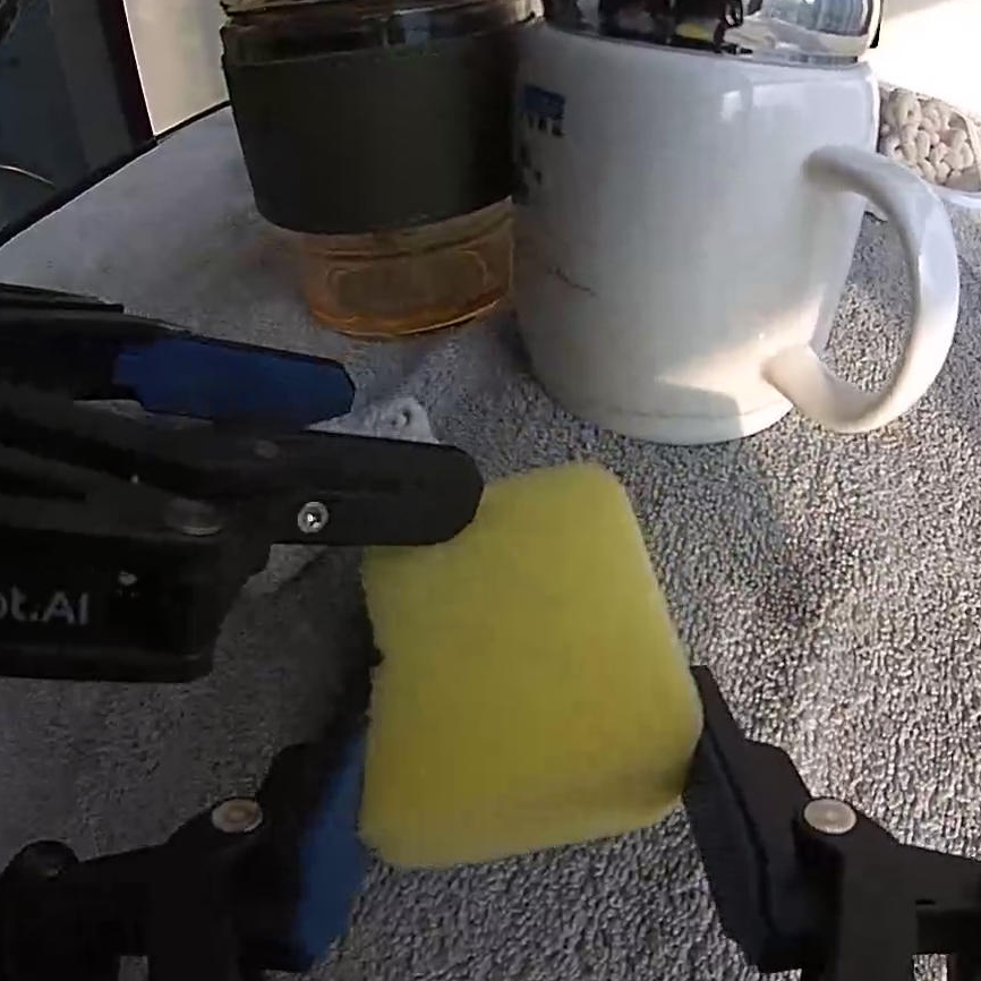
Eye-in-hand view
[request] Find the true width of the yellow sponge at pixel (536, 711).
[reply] 1.9 inches
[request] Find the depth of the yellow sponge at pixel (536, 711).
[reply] 4.0 inches
